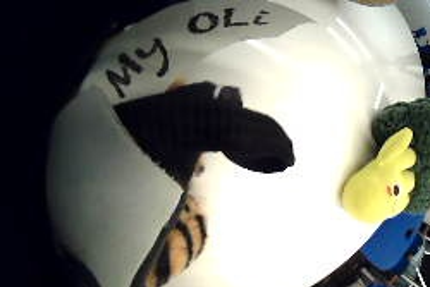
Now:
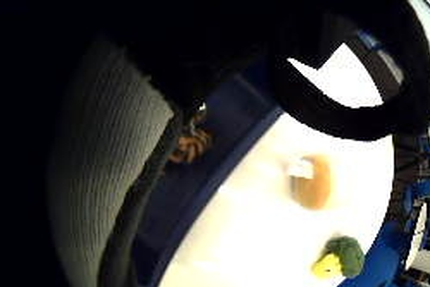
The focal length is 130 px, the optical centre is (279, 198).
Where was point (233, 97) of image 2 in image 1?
out of view
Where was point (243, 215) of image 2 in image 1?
out of view
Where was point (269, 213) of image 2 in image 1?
out of view
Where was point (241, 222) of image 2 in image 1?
out of view
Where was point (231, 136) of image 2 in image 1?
out of view
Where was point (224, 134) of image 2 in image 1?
out of view
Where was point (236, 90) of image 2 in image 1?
out of view
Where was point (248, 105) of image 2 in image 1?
out of view
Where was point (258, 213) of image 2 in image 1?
out of view
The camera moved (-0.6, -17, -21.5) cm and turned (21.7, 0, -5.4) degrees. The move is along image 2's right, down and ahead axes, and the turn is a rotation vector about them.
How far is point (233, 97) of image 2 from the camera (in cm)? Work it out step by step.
Same point in image 1: out of view, so can't triangulate
Depth ≈ 21.1 cm
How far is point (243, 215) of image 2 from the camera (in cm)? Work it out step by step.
Same point in image 1: out of view, so can't triangulate
Depth ≈ 25.5 cm
